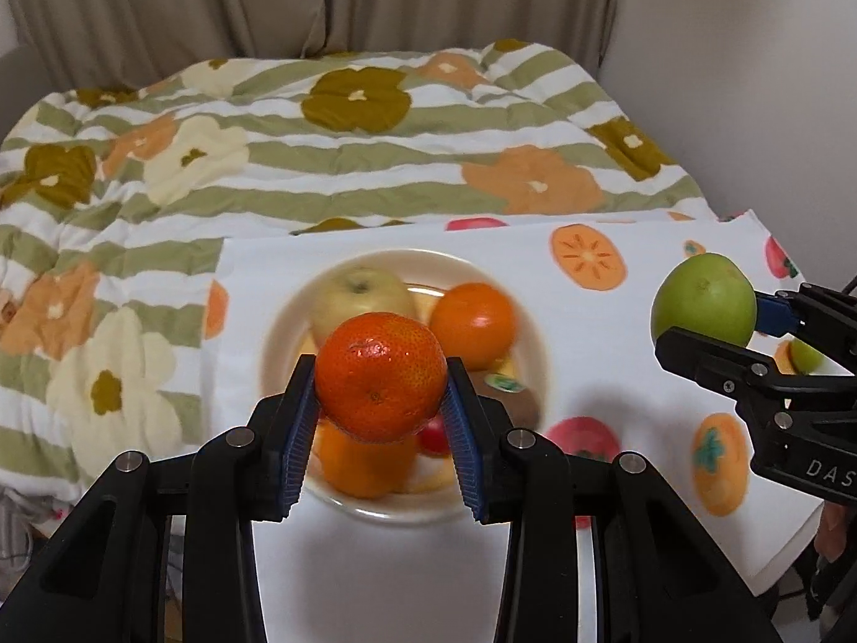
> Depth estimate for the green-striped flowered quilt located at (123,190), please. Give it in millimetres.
Close to 680mm.
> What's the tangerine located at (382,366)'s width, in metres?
Roughly 0.037m.
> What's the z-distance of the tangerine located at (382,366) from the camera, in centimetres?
Maybe 9.9cm.
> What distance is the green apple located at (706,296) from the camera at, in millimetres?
The green apple located at (706,296) sits about 111mm away.
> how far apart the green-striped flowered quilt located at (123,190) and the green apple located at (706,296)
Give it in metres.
approx 0.910m
